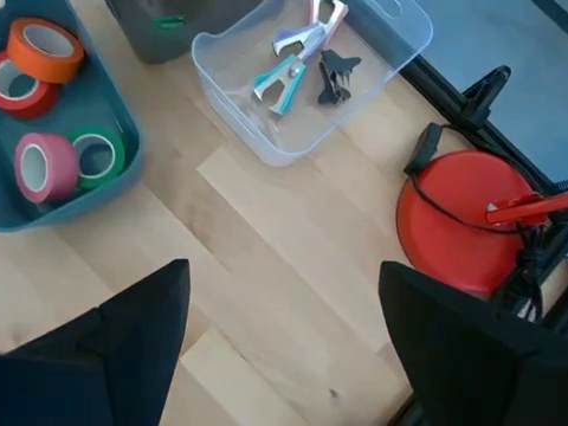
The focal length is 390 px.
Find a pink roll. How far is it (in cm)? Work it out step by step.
Pixel: (45, 153)
Opposite edges: (46, 134), (46, 201)
Apparent size = 201 − 134 = 67 px
Real size ≈ 5.9 cm
Distance = focal length × real size / apparent size = 390 × 5.9 / 67 = 34.3 cm
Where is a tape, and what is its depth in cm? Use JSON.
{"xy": [45, 51], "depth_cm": 36.1}
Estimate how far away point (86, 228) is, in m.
0.38
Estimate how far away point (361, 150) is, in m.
0.41
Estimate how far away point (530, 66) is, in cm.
144.3
